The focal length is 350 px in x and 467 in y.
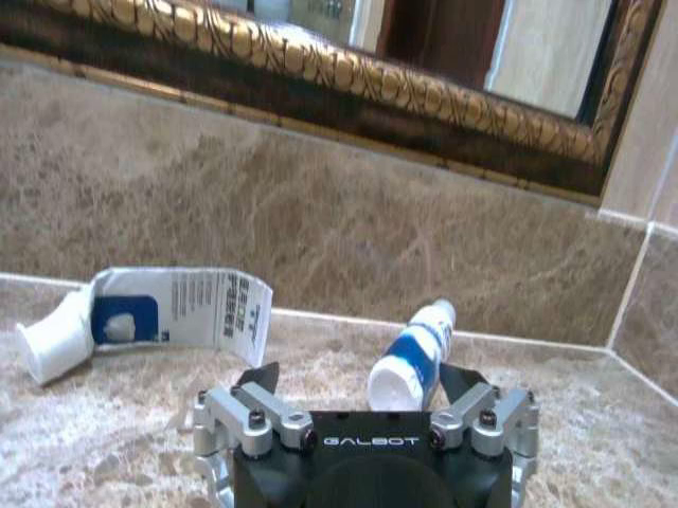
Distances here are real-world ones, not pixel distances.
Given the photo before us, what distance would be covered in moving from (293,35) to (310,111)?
1.76 inches

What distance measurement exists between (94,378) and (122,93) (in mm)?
157

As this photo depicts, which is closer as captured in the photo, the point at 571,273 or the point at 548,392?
the point at 548,392

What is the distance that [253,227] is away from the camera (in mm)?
300

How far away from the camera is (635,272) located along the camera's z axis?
0.394 metres

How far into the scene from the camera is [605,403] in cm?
31.8

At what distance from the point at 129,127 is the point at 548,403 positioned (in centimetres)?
38.3

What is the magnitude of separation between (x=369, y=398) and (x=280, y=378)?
6.5 cm

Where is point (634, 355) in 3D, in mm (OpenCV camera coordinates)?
(334, 81, 389)

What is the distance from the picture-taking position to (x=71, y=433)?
17.8 cm

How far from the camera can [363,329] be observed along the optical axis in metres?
0.328

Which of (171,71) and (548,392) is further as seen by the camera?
(548,392)

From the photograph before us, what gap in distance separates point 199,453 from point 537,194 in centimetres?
34.6

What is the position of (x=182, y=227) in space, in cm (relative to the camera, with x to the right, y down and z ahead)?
(-13.3, -2.1, 28.9)

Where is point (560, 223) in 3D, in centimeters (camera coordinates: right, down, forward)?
(23.1, -2.9, 36.0)

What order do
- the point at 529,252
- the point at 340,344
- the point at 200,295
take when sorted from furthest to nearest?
1. the point at 529,252
2. the point at 340,344
3. the point at 200,295

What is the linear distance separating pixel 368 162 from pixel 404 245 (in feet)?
0.231

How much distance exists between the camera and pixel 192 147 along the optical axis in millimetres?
276

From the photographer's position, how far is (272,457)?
0.119 meters

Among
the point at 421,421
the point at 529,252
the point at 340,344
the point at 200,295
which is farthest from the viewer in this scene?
the point at 529,252

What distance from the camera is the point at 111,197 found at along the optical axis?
27.2 centimetres

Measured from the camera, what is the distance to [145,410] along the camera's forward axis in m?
0.200
